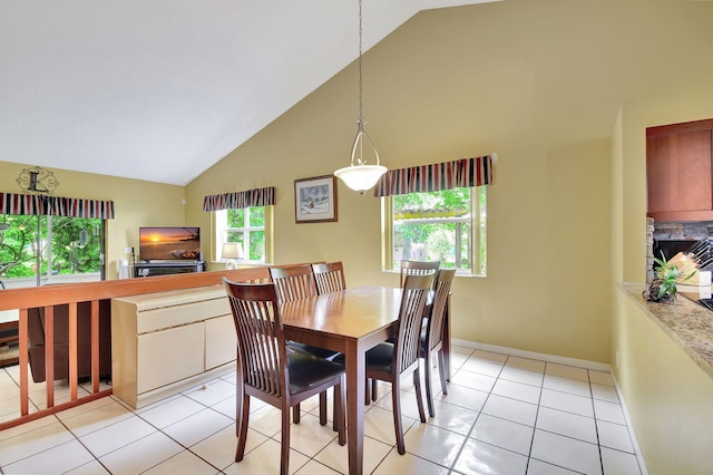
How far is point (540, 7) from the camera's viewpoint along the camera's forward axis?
3.02 metres

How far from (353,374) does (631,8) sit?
12.0 feet

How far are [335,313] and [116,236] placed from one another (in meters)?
5.46

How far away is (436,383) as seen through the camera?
2.71m

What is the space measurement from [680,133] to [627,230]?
0.86 m

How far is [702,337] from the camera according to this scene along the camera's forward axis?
111cm

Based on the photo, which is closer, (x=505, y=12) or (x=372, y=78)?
(x=505, y=12)

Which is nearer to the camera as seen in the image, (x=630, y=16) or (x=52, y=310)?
(x=52, y=310)

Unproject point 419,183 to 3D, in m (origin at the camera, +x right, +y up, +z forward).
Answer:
(0.73, 0.63, 3.68)

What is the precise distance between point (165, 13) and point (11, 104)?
2207mm

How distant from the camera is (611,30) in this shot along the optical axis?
108 inches

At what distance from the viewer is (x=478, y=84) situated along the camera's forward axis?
3.36m

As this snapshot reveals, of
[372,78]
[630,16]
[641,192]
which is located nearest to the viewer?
[641,192]

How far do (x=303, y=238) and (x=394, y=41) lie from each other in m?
2.88

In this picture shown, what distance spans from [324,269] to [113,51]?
9.86 feet

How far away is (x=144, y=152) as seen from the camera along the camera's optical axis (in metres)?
5.06

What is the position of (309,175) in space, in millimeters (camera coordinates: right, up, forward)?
(-703, 918, 4711)

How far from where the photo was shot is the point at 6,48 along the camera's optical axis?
2.83 m

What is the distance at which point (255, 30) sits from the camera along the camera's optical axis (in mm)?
3332

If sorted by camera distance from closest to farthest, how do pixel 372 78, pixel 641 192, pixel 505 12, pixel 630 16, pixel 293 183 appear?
pixel 641 192 → pixel 630 16 → pixel 505 12 → pixel 372 78 → pixel 293 183

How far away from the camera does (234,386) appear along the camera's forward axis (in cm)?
269

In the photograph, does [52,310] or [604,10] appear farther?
[604,10]

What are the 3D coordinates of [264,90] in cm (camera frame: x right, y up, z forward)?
(-125, 199, 432)
